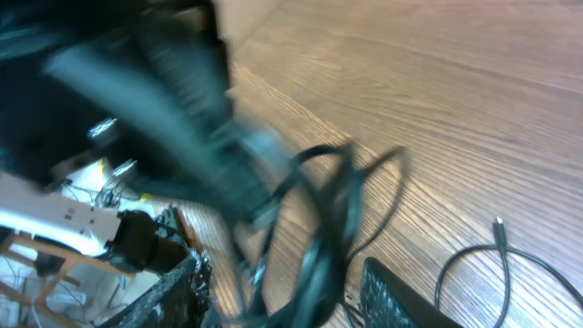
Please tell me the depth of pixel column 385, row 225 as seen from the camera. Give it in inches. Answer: 16.3 in.
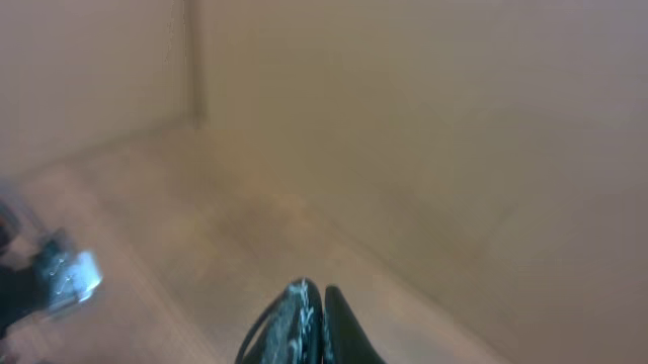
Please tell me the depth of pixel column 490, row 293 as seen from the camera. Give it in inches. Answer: 23.3 in.
